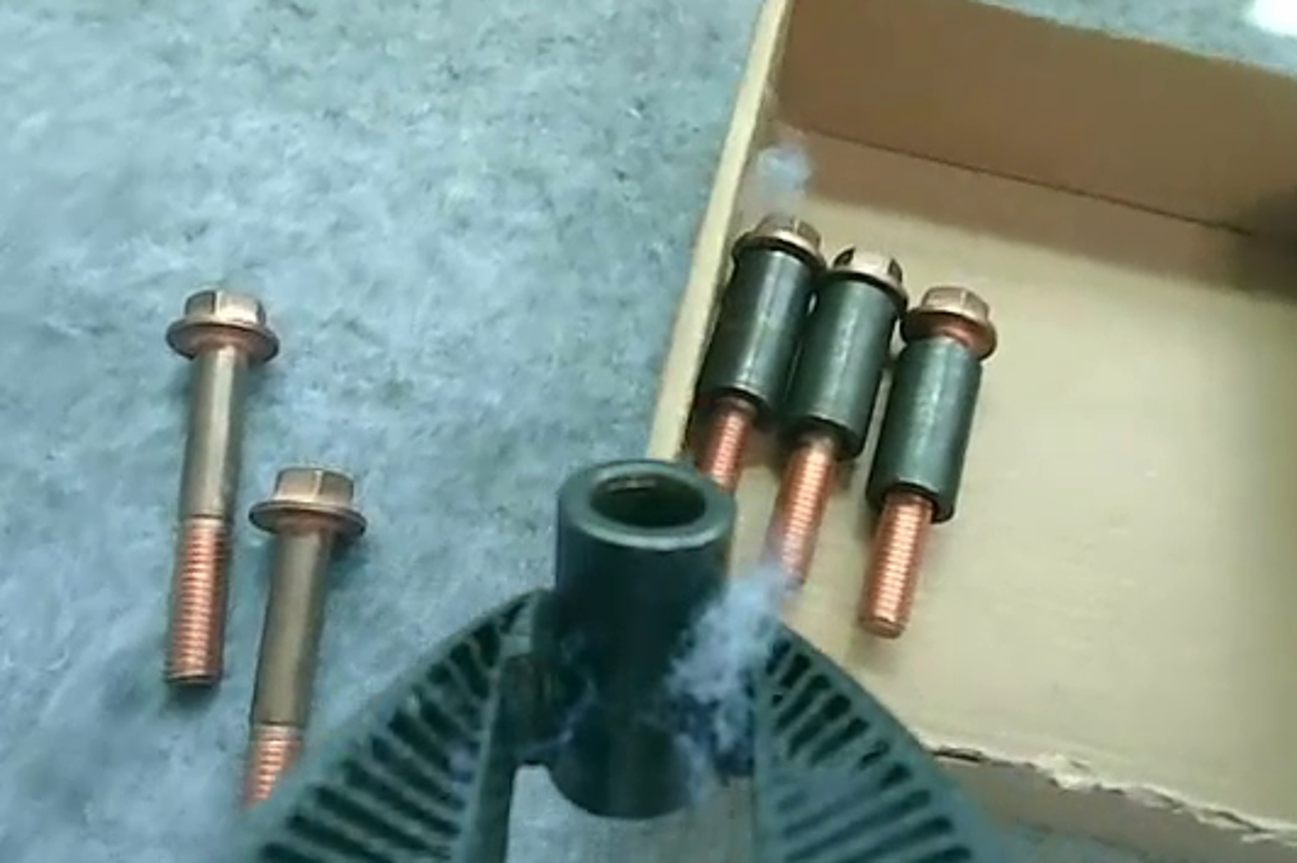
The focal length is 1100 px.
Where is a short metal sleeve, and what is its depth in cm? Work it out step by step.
Location: (927, 420)
Endpoints: (886, 415), (969, 435)
Span in the image = √((969 - 886)² + (435 - 415)²) = 85 px
Physical span ≈ 1.7 cm
Distance = focal length × physical span / span in the image = 1100 × 1.7 / 85 = 22.0 cm
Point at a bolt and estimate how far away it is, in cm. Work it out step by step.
Location: (223, 335)
Endpoints: (219, 679), (222, 291)
Span in the image = √((222 - 219)² + (679 - 291)²) = 388 px
Physical span ≈ 7.4 cm
Distance = focal length × physical span / span in the image = 1100 × 7.4 / 388 = 21.0 cm
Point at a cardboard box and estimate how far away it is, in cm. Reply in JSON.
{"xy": [1171, 649], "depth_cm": 22.1}
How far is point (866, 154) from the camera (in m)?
0.270
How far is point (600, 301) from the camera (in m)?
0.243
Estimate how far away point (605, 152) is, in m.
0.263
